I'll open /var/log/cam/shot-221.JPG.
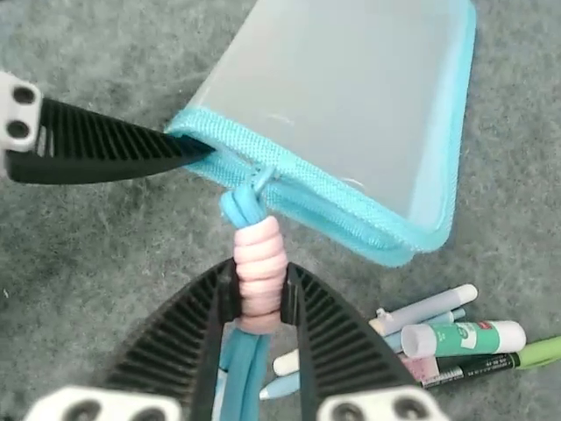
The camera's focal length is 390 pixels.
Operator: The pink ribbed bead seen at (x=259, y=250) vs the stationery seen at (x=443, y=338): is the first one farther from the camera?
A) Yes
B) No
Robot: B) No
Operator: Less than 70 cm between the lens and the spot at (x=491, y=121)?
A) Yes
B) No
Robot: A) Yes
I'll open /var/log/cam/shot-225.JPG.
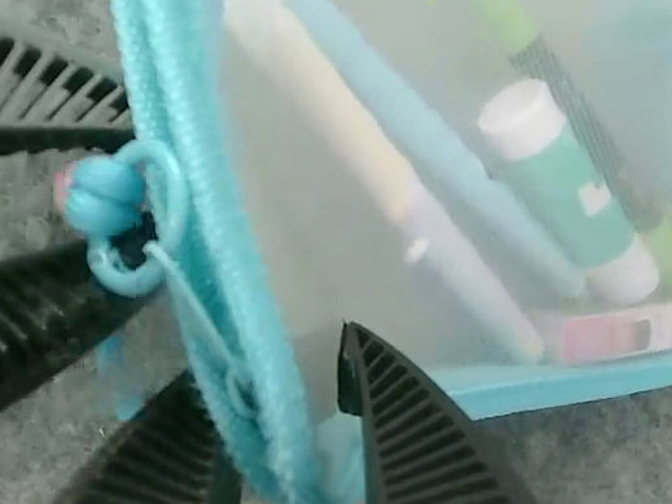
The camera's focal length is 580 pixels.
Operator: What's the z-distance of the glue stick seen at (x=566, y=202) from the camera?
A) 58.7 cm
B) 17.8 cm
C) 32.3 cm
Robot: B) 17.8 cm
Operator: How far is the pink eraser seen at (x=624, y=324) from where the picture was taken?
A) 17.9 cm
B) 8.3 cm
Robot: A) 17.9 cm
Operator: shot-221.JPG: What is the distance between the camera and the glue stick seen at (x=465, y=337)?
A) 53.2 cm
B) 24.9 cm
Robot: B) 24.9 cm
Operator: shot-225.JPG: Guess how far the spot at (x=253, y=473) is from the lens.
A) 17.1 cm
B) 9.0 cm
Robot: B) 9.0 cm
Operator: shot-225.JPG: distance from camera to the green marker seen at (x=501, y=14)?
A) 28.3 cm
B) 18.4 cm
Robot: B) 18.4 cm
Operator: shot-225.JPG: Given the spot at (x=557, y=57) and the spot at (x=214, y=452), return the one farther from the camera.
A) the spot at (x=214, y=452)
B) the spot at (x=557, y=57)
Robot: B) the spot at (x=557, y=57)
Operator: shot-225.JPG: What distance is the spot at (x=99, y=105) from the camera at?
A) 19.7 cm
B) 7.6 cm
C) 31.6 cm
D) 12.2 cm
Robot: D) 12.2 cm
